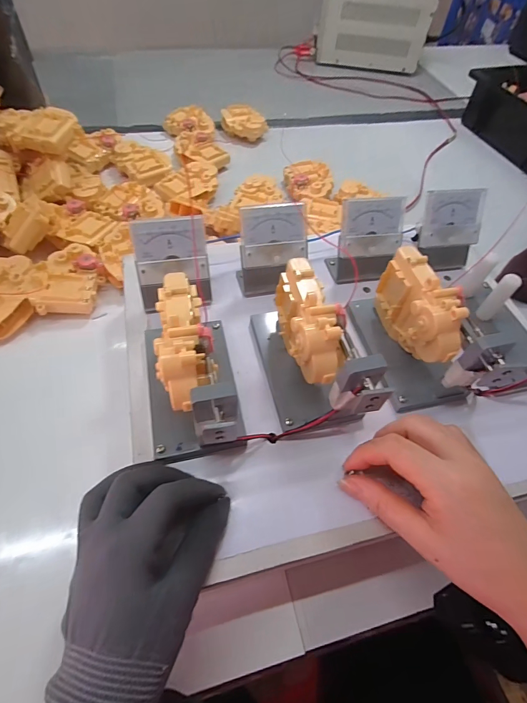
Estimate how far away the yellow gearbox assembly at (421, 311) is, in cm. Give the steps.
Opposite edges: (383, 272), (460, 350)
Real size ≈ 9.4 cm
Size in the image = √((460 - 383)² + (350 - 272)²) = 110 px
Focal length ≈ 370 px
Distance = focal length · real size / size in the image = 370 · 9.4 / 110 = 31.6 cm
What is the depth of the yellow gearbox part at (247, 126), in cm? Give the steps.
Opposite edges: (221, 124), (267, 124)
Real size ≈ 8.7 cm
Size in the image = 267 - 221 = 46 px
Distance = focal length · real size / size in the image = 370 · 8.7 / 46 = 70.0 cm
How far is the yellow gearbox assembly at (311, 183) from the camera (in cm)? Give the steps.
Opposite edges: (283, 180), (333, 180)
Real size ≈ 7.9 cm
Size in the image = 333 - 283 = 50 px
Distance = focal length · real size / size in the image = 370 · 7.9 / 50 = 58.5 cm
